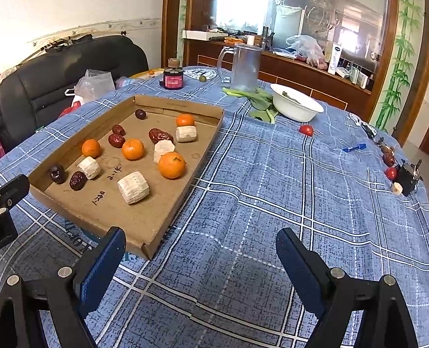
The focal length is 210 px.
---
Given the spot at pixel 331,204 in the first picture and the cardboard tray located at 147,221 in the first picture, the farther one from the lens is the spot at pixel 331,204 in the first picture.
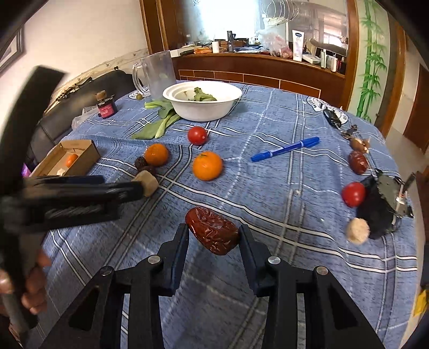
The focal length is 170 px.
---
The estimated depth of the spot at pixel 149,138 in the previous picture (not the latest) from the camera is 34cm.
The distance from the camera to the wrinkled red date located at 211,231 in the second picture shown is 11cm.
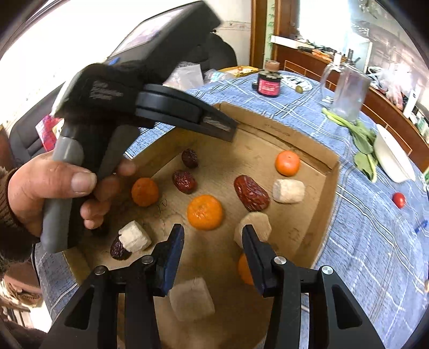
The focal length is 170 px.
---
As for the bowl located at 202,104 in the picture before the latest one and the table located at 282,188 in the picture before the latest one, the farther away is the bowl.
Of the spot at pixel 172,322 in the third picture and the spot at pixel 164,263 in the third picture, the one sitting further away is the spot at pixel 172,322 in the third picture.
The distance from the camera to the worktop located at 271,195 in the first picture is 28cm.
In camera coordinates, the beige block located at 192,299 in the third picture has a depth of 10cm.
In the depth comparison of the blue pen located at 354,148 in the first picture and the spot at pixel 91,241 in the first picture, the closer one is the spot at pixel 91,241 in the first picture.
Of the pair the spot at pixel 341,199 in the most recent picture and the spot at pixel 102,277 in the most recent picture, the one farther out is the spot at pixel 341,199 in the most recent picture.
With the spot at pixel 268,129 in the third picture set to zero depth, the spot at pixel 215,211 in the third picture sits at -7cm.
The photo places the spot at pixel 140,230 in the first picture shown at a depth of 21cm.
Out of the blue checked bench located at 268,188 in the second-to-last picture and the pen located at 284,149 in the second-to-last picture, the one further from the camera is the pen.
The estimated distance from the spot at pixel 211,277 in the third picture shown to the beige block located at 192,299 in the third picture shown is 4cm.
